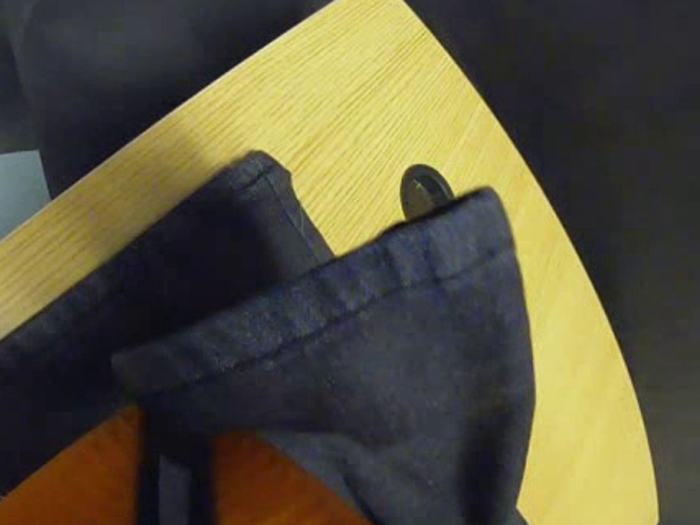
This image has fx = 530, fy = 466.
For this image, is the spot at pixel <374, 4> less than 49 cm away from the camera?
Answer: yes
The spot at pixel <266, 225> or the spot at pixel <4, 89>, farther from camera?
Answer: the spot at pixel <4, 89>
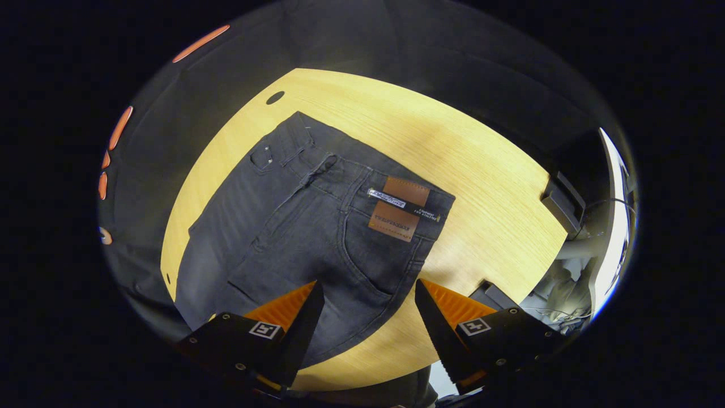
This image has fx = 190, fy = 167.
For this image, is the spot at pixel <463, 245> less than 10 cm away from the camera?
Answer: no
The spot at pixel <353, 332> or the spot at pixel <490, 158>, farther from camera?
Answer: the spot at pixel <490, 158>
